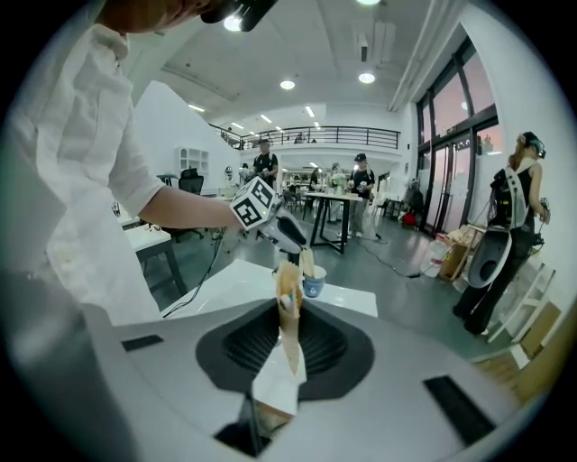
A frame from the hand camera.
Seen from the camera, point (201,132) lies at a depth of 3.03 m.
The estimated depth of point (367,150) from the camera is 4.43 m.
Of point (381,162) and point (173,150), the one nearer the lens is point (173,150).
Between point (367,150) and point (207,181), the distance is 5.82 m.
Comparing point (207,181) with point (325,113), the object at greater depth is point (325,113).
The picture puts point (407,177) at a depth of 3.63 m.
